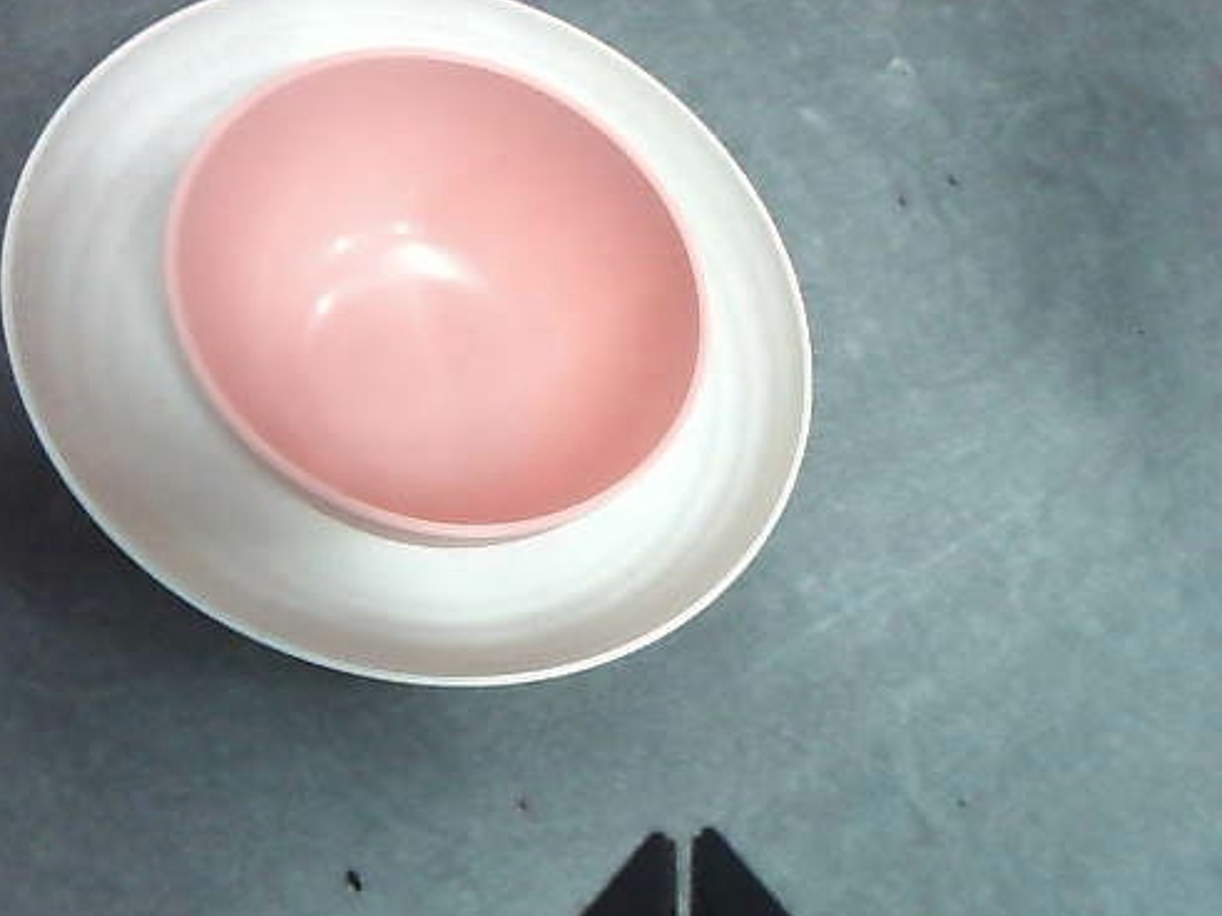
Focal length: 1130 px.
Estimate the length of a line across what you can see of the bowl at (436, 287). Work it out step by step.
Physical size ~ 12.0 cm
Edge pixels: (202, 155), (671, 423)
Apparent size = sqrt((671 - 202)**2 + (423 - 155)**2) = 540 px
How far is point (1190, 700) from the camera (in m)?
0.368
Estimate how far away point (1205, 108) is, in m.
0.458
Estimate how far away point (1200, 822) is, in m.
0.355
